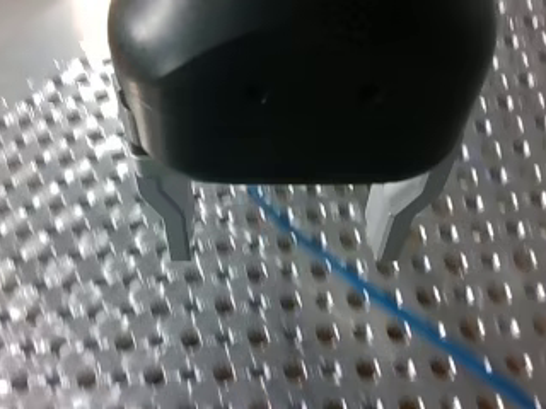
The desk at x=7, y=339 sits 8.6 inches from the camera.
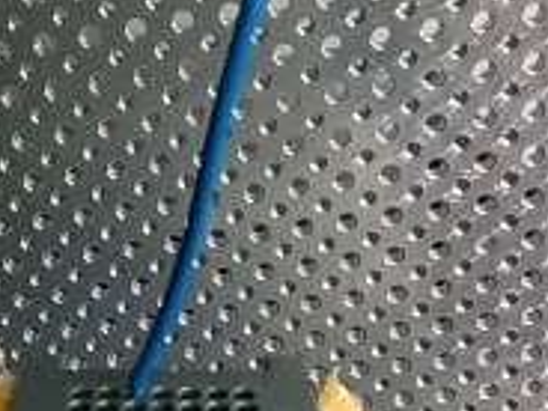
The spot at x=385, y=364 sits 17.7 inches from the camera.
